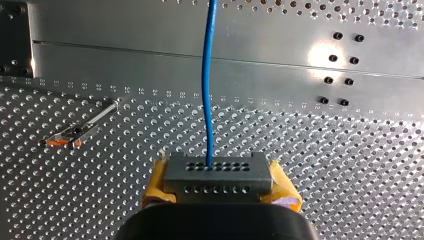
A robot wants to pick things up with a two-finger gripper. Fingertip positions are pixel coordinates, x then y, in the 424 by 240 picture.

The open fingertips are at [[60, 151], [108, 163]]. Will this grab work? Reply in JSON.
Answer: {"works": false, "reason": "misses"}

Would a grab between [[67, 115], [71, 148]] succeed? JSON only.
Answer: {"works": true}

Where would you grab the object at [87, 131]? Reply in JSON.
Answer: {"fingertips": [[51, 114], [97, 149]]}

